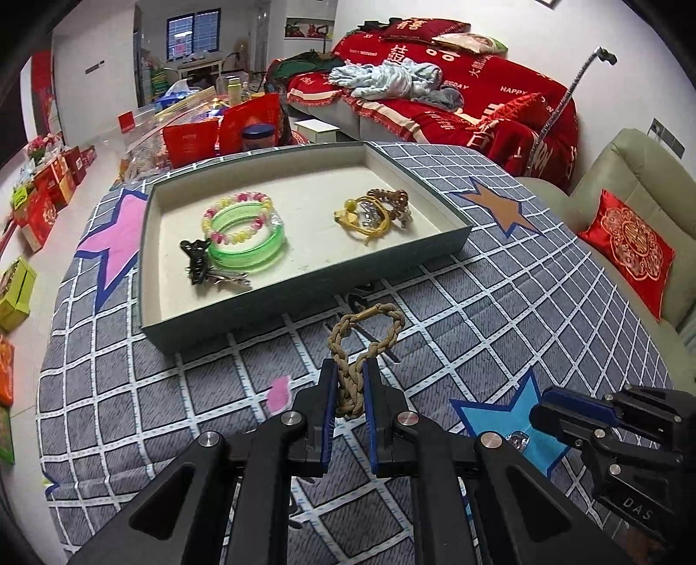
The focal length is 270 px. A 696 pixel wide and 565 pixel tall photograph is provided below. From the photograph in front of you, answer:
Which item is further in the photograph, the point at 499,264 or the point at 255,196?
the point at 499,264

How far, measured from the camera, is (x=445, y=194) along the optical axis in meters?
0.340

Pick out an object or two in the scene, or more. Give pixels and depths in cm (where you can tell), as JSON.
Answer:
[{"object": "bead bracelet", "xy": [243, 227]}, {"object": "red-covered sofa", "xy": [478, 78]}, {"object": "tan braided rope bracelet", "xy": [364, 337]}, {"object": "teal tray", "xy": [312, 286], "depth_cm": 18.5}, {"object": "red cushion", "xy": [631, 243]}]

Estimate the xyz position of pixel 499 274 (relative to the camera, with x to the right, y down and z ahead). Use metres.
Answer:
(0.156, -0.025, 0.253)

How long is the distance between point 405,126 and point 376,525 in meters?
1.363

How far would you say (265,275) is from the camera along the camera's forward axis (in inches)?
8.22

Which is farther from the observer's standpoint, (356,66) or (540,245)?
(356,66)

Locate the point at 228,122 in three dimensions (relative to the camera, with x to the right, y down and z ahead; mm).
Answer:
(-305, -437, 512)

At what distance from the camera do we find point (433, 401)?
16.5 centimetres

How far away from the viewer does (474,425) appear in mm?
155

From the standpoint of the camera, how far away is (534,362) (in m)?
0.190

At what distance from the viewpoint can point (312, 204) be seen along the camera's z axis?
0.277 m

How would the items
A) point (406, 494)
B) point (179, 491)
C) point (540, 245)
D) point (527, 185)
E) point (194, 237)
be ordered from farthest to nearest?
1. point (527, 185)
2. point (540, 245)
3. point (194, 237)
4. point (406, 494)
5. point (179, 491)

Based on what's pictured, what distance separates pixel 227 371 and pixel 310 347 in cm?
5.9

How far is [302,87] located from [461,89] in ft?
4.121

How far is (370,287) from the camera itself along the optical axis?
218 millimetres

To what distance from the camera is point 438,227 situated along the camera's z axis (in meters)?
0.279
